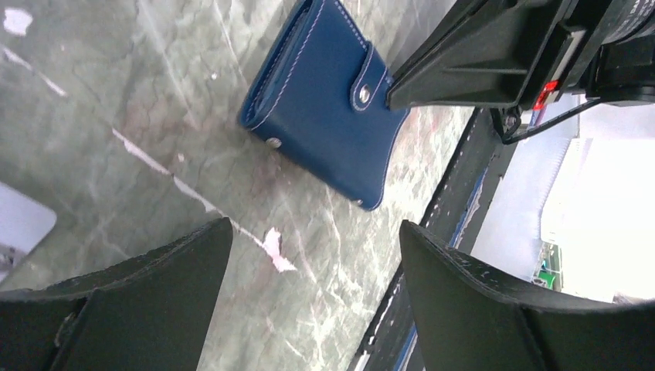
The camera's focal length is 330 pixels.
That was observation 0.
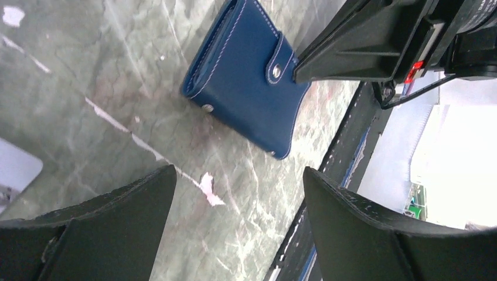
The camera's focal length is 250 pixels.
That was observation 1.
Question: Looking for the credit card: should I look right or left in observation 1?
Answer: Left.

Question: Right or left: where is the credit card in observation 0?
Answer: Left.

